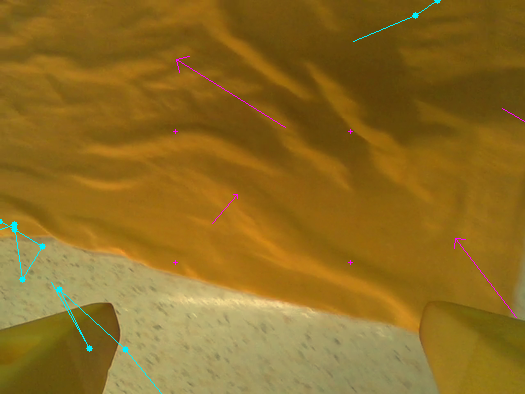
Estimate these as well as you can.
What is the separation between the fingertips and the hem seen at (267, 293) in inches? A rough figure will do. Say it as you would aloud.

Four inches.

